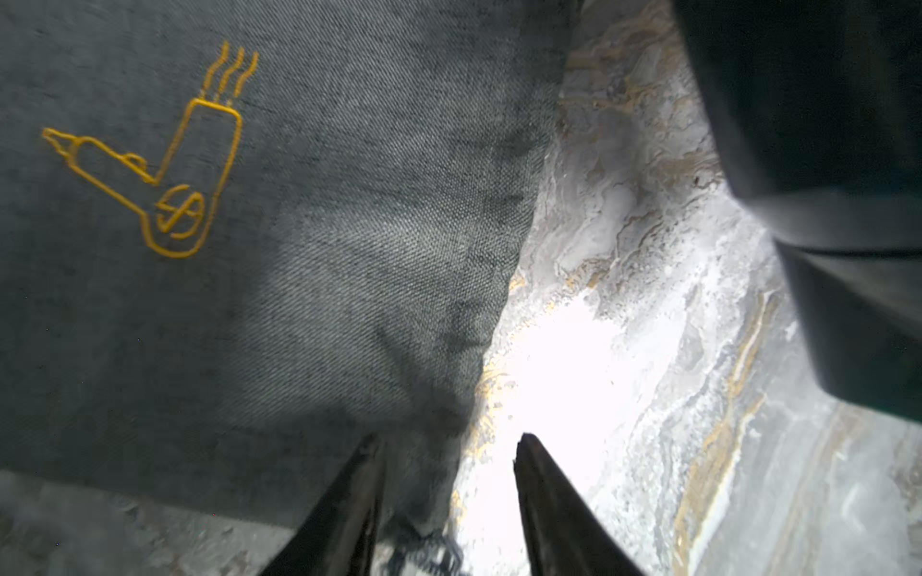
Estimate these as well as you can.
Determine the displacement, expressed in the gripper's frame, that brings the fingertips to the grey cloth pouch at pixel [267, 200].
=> 6.4 centimeters left / 5.9 centimeters up / 4.6 centimeters forward
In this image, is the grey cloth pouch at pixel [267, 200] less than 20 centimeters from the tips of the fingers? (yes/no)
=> Yes
